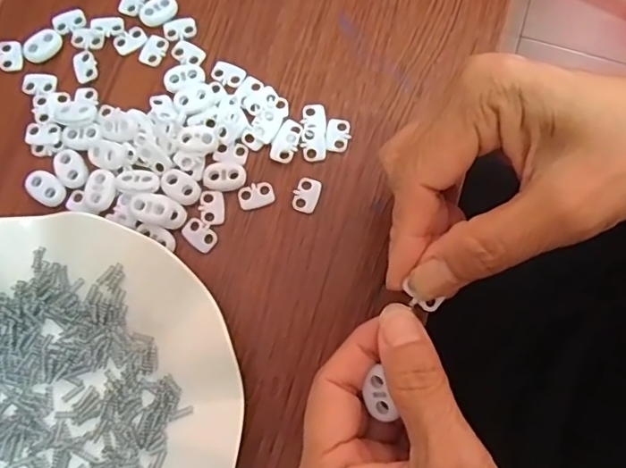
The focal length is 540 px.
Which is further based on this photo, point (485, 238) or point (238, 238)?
point (238, 238)

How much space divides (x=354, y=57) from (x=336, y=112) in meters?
0.036

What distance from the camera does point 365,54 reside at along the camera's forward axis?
1.014 ft

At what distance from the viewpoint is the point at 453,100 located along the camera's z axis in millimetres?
189

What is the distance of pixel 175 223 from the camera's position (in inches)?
11.11

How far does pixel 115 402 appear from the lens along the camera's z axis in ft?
0.844

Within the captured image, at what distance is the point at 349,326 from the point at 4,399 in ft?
0.558

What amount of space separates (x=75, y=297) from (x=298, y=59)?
176mm

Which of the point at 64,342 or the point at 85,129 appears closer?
the point at 64,342

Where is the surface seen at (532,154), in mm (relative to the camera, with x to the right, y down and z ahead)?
(76, -28, 188)

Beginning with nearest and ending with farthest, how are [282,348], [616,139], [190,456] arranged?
1. [616,139]
2. [190,456]
3. [282,348]

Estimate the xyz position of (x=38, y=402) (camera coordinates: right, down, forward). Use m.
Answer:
(-0.132, 0.081, 0.259)

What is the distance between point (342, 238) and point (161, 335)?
10.3cm

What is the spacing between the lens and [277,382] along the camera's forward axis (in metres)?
0.267

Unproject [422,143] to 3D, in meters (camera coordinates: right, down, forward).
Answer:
(0.039, -0.032, 0.193)

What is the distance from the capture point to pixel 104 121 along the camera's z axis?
11.56 inches

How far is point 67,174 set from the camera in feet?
0.948

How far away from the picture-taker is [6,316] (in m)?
0.264

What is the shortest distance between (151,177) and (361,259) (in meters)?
0.120

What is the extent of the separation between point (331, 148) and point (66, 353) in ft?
0.555

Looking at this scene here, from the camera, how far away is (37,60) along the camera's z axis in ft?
1.012

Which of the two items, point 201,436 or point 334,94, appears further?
point 334,94

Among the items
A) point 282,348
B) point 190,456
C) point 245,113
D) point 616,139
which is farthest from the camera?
point 245,113
